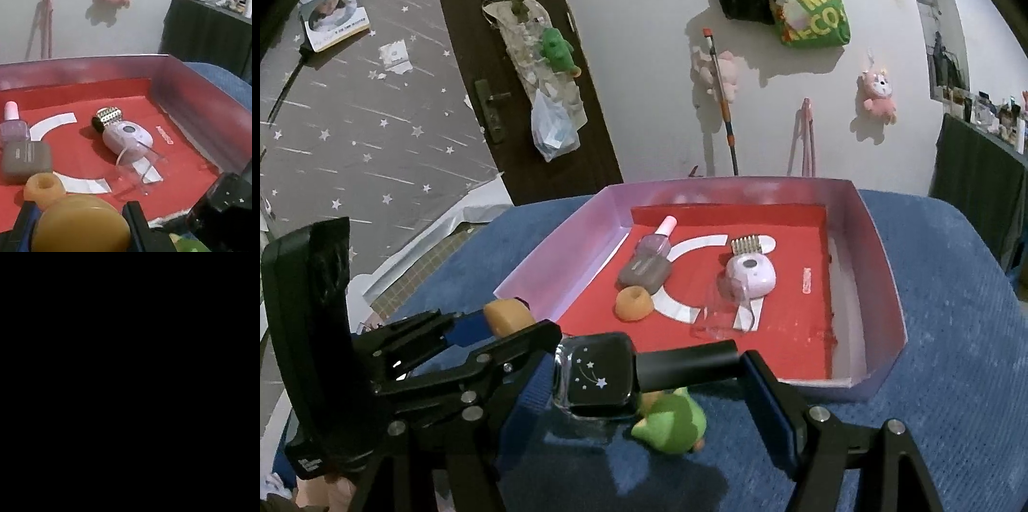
> is the grey-brown case at (25, 162) nearer to camera compared to the pink-capped polish bottle at (14, 127)
Reply YES or NO.
YES
> what depth is the lilac shaver at (123, 139) at
Round it. Answer in a sentence.
From the lens, the lilac shaver at (123, 139) is about 29cm away.
> Which object, the point at (183, 211) or the point at (246, 251), has more distance to the camera? Answer in a sentence.
Given the point at (183, 211) and the point at (246, 251), the farther one from the lens is the point at (183, 211).
> Estimate depth: the point at (72, 17). Round it. Answer in a sentence.
Relative to the camera, the point at (72, 17) sits at a depth of 143cm.
> When you look at this photo, can you tell me which of the two, the point at (210, 5) or the point at (168, 78), is positioned farther away from the camera that took it? Answer in a sentence.
Comparing the point at (210, 5) with the point at (168, 78), the object at greater depth is the point at (210, 5).
> What's the depth of the point at (98, 54) in this frame? Round it. Answer in a sentence.
Measured from the camera, the point at (98, 54) is 162cm away.
> Calculate the distance from the pink-capped polish bottle at (14, 127) to the lilac shaver at (123, 139). Round it. Answer in a sentence.
The real-world distance between the pink-capped polish bottle at (14, 127) and the lilac shaver at (123, 139) is approximately 12cm.
